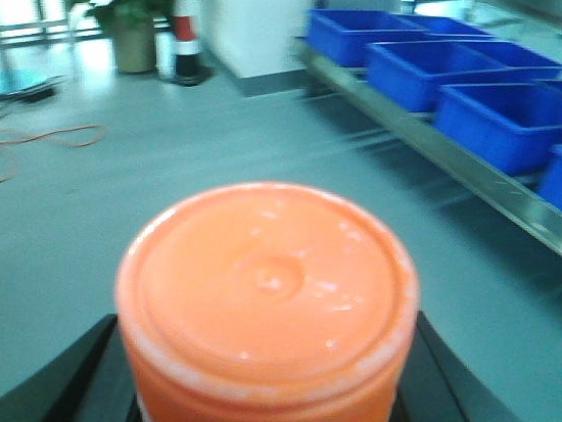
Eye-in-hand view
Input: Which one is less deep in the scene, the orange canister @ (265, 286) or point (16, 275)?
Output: The orange canister @ (265, 286).
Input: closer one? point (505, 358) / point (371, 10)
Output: Point (505, 358).
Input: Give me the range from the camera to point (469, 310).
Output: 1.56 m.
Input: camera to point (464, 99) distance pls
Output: 1.63 m.
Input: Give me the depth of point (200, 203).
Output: 0.11 m.
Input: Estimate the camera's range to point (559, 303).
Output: 1.61 m.
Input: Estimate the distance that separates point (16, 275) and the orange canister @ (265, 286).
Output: 1.66 m.
